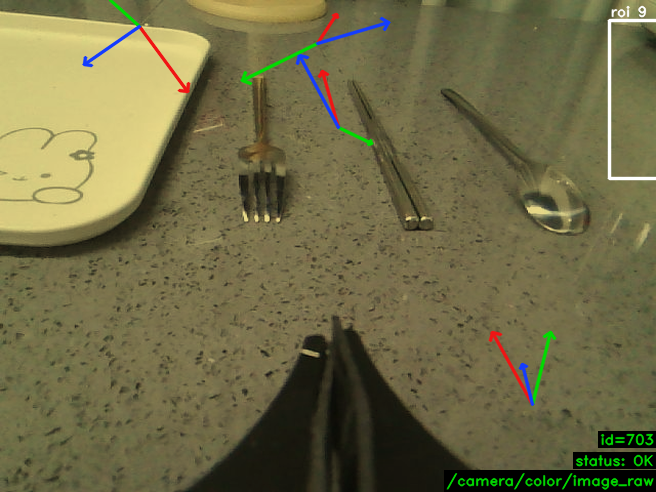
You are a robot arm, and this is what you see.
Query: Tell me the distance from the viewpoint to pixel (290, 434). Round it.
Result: 3 inches
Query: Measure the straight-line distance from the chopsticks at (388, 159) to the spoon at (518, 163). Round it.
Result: 3 inches
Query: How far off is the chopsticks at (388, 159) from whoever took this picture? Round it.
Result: 11 inches
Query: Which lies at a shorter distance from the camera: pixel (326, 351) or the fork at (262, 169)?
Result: Pixel (326, 351)
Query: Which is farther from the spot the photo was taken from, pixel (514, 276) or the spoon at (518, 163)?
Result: The spoon at (518, 163)
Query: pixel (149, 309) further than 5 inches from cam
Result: Yes
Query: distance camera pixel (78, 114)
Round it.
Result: 12 inches
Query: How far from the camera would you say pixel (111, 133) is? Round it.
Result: 11 inches
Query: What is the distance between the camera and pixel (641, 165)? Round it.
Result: 13 inches
